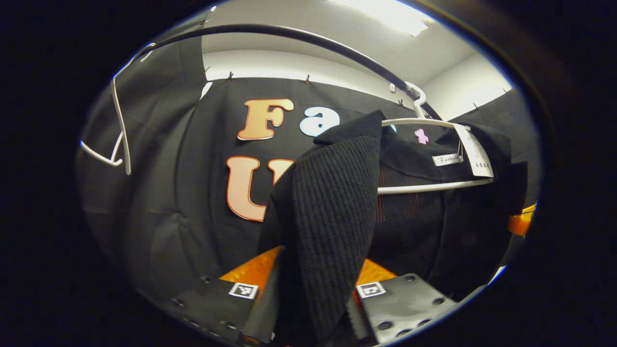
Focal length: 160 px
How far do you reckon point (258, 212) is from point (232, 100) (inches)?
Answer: 28.9
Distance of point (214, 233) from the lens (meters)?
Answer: 0.593
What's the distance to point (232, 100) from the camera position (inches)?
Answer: 28.7
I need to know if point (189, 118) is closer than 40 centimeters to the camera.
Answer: no
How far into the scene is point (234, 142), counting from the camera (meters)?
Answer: 0.674
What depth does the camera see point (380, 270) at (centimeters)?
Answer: 8.0
